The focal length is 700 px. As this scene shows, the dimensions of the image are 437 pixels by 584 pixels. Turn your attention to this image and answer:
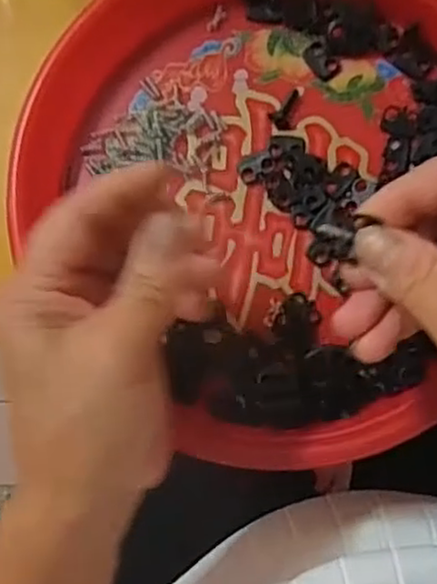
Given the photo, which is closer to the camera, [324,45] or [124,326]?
[124,326]

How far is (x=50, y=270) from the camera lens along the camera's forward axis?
23.8cm

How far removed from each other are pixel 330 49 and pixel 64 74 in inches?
4.97

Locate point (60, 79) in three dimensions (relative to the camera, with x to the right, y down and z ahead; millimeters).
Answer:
(-73, -97, 330)

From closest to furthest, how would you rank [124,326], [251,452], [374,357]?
[124,326], [374,357], [251,452]

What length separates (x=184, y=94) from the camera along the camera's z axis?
34.7 cm

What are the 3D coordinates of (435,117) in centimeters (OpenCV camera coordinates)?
(10.1, -8.1, 33.6)

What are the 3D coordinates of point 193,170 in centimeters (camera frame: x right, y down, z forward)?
(-1.2, -5.8, 34.0)

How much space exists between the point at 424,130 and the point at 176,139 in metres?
0.12

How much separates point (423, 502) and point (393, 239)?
178 millimetres

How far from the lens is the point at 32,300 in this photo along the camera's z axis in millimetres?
233

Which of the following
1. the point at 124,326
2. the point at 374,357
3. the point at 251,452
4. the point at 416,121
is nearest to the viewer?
the point at 124,326

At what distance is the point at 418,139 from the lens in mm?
336

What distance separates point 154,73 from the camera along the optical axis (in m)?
0.35

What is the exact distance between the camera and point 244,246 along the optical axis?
336 mm

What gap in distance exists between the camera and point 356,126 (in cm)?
34.0

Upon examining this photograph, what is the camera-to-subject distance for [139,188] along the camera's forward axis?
0.25 m

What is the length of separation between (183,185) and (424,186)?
136 mm

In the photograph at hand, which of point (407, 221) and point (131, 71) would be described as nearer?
point (407, 221)

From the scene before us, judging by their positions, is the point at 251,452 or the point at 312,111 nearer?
the point at 251,452

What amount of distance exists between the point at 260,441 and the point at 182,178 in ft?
0.43

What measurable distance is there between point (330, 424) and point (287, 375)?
0.097ft

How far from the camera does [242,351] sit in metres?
0.33
